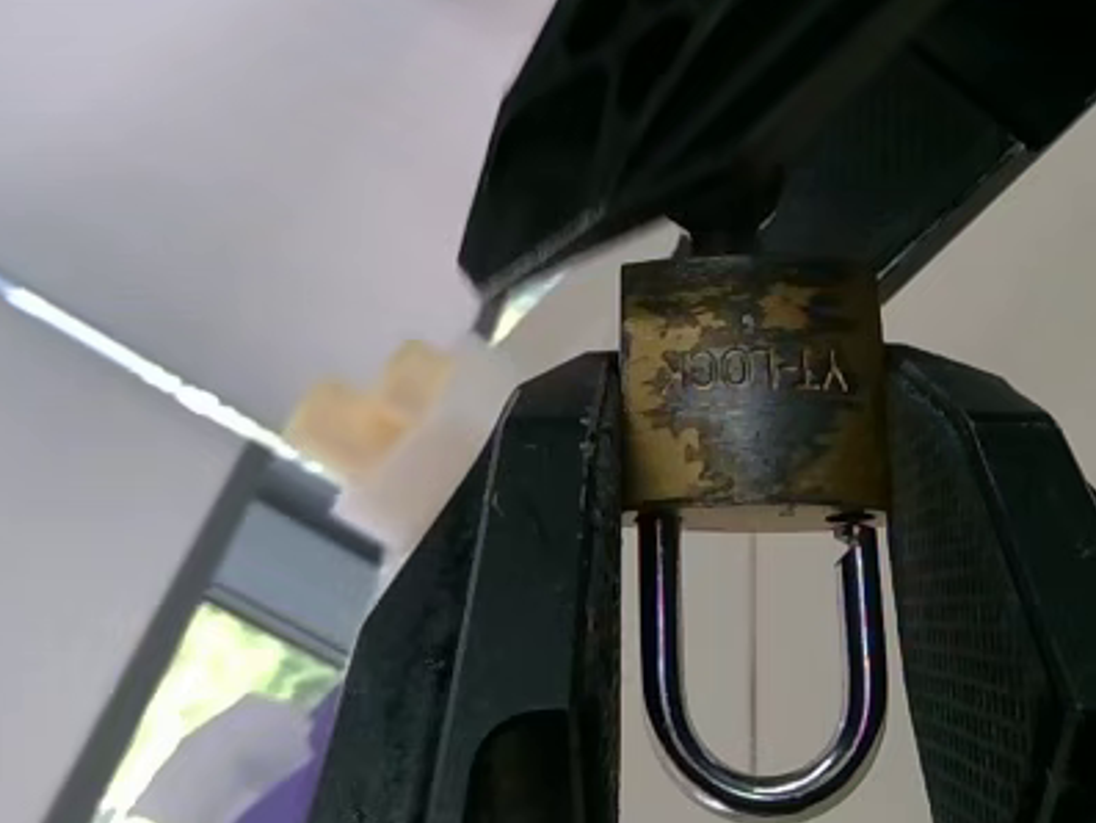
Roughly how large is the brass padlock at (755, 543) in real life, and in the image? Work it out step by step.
Physical size ≈ 5.3 cm
Opposite edges: (755, 258), (755, 821)
Apparent size = 821 - 258 = 563 px
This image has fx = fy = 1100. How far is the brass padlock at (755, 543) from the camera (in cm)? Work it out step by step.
Depth = focal length * physical size / apparent size = 1100 * 5.3 / 563 = 10.4 cm
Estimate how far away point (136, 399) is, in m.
0.90
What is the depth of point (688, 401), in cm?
9.4
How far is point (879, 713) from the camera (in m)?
0.10
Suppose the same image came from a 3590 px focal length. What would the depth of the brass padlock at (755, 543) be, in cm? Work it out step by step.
Depth = focal length * physical size / apparent size = 3590 * 5.3 / 563 = 33.8 cm
